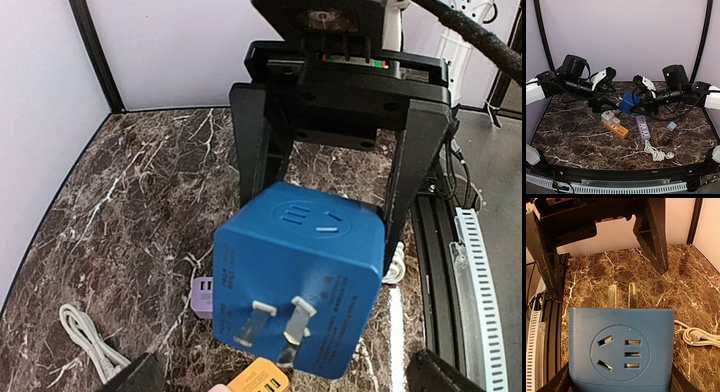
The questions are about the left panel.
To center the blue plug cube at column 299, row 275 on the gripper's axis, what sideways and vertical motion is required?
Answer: Right by 3 millimeters, up by 25 millimeters
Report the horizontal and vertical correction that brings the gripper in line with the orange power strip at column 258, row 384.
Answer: Left by 30 millimeters, down by 223 millimeters
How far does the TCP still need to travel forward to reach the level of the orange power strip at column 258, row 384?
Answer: Approx. 144 millimeters
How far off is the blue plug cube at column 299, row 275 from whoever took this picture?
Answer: Approx. 101 millimeters
